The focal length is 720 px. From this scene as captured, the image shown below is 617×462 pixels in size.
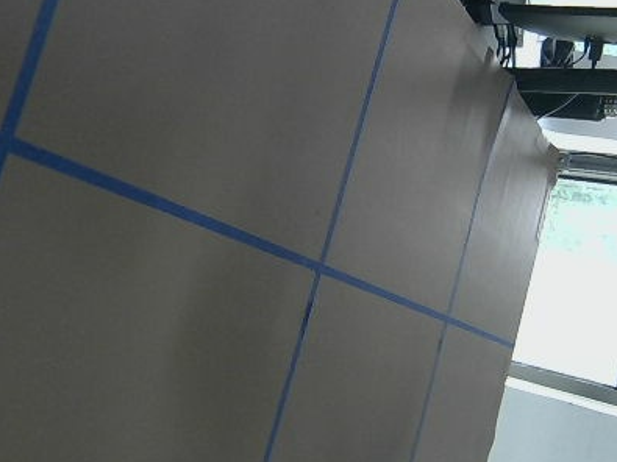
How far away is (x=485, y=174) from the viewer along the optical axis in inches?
42.66

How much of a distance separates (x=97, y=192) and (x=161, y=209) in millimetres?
61

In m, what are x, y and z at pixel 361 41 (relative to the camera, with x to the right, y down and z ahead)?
(0.055, -0.197, 0.750)

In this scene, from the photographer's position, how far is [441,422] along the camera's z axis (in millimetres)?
1115

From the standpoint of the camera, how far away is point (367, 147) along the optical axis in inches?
31.73

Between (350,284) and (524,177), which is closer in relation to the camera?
(350,284)

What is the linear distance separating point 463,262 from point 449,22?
1.172 ft

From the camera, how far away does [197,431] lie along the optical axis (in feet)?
2.138

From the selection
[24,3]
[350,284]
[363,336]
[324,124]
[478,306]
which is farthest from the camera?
[478,306]

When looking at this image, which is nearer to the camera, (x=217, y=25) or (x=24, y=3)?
(x=24, y=3)

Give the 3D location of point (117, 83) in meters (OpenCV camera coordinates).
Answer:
(-0.131, -0.102, 0.502)

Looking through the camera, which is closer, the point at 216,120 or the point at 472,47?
the point at 216,120

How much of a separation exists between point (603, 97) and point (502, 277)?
39.9cm

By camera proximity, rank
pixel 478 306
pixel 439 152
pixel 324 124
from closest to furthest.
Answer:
1. pixel 324 124
2. pixel 439 152
3. pixel 478 306

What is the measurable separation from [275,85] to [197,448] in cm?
33.4

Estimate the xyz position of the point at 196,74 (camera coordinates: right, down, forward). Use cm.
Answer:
(-8.7, -12.2, 56.2)

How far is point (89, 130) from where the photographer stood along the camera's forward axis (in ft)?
1.605

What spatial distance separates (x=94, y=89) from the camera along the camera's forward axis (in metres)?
0.487

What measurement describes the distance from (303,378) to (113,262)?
0.311m

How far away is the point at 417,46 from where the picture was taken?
84.9 centimetres

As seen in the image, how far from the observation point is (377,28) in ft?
2.512

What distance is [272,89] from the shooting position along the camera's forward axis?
64.5 cm

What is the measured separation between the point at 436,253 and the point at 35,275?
0.639 metres
